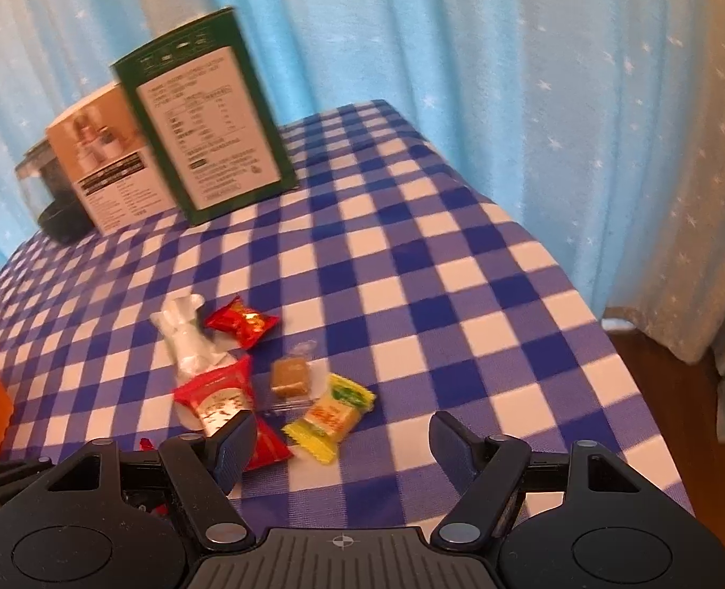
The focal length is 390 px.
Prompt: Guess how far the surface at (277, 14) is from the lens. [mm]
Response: Roughly 530 millimeters.

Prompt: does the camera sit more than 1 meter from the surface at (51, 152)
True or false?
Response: false

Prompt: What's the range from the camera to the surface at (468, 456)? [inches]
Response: The surface at (468, 456) sits about 3.9 inches away.

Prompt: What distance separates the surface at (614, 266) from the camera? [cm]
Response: 82.0 centimeters from the camera.

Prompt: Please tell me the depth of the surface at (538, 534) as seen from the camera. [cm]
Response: The depth is 4.9 centimeters.

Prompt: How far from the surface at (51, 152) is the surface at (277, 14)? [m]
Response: About 0.415 meters.

